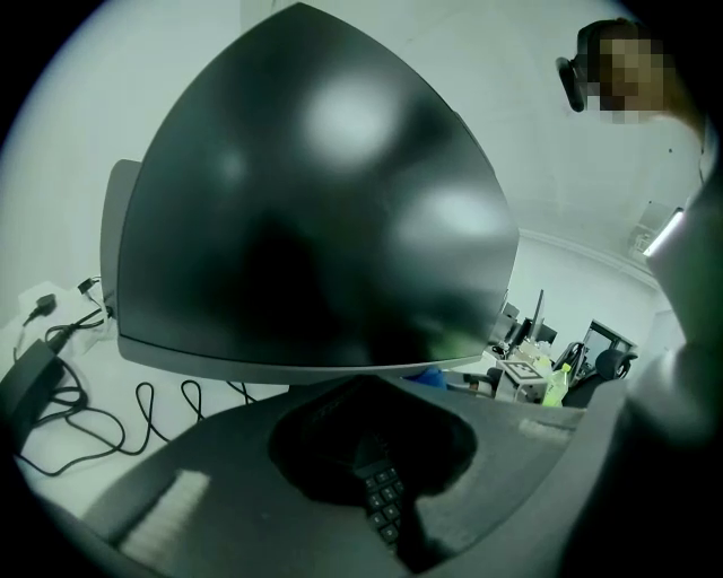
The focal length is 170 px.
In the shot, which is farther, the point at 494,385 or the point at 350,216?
the point at 494,385

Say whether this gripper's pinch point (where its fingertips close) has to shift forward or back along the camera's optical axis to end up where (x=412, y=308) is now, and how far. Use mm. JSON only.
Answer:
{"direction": "forward", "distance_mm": 65}

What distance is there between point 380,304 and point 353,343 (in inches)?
1.67

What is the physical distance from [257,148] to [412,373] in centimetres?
26.6

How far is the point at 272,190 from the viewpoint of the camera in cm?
8.7

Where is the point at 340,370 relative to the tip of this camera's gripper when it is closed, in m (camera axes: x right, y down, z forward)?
(-0.028, 0.017, 0.032)

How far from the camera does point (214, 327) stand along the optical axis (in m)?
0.087

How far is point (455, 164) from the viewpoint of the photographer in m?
0.155

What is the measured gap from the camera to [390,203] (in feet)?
0.426

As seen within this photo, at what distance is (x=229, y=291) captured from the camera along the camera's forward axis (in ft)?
0.291

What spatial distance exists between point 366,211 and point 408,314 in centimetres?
10.8

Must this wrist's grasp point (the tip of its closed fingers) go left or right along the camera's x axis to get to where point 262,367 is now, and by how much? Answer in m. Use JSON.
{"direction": "left", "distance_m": 0.081}

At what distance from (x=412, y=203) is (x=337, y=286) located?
10.0cm

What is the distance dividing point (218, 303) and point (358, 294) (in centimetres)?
9.9

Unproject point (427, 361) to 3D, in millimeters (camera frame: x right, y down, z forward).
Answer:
(90, 99, 219)

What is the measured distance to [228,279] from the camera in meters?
0.087

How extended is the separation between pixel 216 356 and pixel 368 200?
0.510 ft

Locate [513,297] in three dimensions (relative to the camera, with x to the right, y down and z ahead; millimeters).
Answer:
(2990, 125, 2748)

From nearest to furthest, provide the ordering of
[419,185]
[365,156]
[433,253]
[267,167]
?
[267,167] → [365,156] → [419,185] → [433,253]

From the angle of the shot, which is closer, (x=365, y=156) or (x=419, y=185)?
(x=365, y=156)

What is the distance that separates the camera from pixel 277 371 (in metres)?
0.113

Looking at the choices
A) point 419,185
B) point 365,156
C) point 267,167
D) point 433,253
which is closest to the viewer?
point 267,167

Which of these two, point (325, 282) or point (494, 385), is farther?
point (494, 385)

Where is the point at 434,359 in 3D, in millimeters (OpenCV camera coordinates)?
(104, 100, 228)

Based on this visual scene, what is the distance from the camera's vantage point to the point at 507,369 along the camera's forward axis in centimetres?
19.0

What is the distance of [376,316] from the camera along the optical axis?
153 millimetres

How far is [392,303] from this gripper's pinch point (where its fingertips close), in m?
0.067
